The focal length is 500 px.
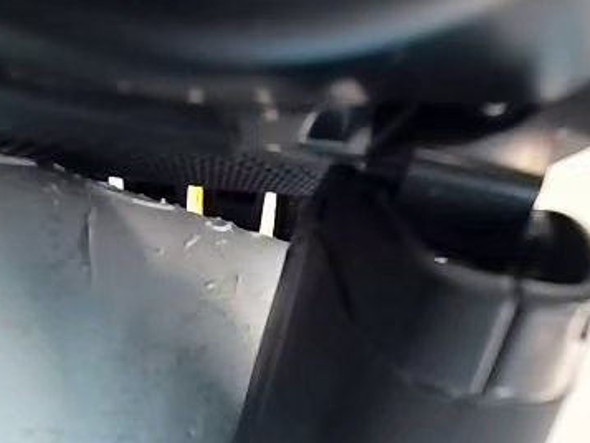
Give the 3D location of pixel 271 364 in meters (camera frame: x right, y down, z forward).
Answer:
(-0.003, 0.020, 0.067)

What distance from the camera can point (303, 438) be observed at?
2.38 inches

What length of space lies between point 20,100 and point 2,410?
45 mm

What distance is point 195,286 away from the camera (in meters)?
0.09

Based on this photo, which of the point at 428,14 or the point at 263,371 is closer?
the point at 428,14

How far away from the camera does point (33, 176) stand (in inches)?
3.16

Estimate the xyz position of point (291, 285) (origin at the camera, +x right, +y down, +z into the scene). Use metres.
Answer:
(0.000, 0.008, 0.065)

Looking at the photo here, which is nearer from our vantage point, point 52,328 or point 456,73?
point 456,73

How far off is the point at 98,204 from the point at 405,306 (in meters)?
0.06

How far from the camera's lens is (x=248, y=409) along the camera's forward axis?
0.234 ft

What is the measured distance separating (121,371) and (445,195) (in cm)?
5.7

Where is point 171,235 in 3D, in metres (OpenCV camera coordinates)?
(-0.023, 0.003, 0.092)

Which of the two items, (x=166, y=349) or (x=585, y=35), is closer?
(x=585, y=35)

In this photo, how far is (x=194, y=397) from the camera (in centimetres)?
8.5

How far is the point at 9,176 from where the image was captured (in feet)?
0.26

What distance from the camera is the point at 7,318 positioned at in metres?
0.07

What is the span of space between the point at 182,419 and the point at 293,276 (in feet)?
0.12

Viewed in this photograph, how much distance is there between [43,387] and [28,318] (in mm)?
11

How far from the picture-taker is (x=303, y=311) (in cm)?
6.2

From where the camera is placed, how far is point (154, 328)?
0.279 feet

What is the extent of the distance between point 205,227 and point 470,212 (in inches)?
2.14
